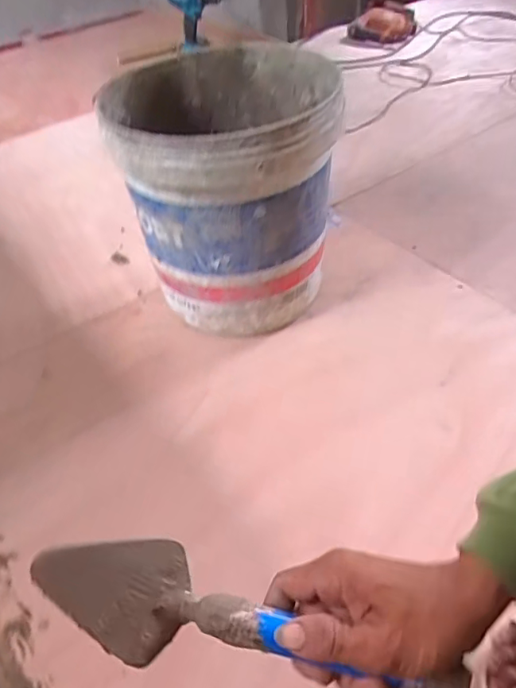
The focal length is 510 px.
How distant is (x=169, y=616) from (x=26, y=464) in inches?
14.54

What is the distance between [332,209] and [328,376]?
449 millimetres

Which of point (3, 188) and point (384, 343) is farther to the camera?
point (3, 188)

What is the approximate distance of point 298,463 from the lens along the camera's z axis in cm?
60.8

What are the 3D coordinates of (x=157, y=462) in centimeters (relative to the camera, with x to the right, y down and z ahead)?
(-12.1, 14.3, 61.9)

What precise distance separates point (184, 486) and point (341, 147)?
87.6 centimetres

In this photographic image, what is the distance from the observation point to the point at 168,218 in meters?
0.630

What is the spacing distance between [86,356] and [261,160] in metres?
0.400

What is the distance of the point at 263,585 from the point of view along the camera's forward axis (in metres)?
0.510

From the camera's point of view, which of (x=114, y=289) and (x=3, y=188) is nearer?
(x=114, y=289)

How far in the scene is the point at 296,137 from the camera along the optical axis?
1.840 ft

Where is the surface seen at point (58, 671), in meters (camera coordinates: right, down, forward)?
(-0.188, 0.309, 0.485)

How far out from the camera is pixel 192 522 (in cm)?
56.1

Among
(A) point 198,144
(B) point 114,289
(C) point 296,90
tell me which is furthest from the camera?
(B) point 114,289

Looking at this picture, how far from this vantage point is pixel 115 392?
71.2 cm

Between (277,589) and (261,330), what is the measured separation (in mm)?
465

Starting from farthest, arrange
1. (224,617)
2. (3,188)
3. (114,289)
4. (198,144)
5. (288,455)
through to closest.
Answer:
(3,188), (114,289), (288,455), (198,144), (224,617)

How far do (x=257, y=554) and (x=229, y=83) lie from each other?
2.218 feet

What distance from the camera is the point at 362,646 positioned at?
0.958 feet

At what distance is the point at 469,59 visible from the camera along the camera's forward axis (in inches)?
53.53

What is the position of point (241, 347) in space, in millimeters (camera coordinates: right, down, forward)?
(-24, 5, 740)

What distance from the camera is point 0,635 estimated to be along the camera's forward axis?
508mm

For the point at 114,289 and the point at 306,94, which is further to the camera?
the point at 114,289
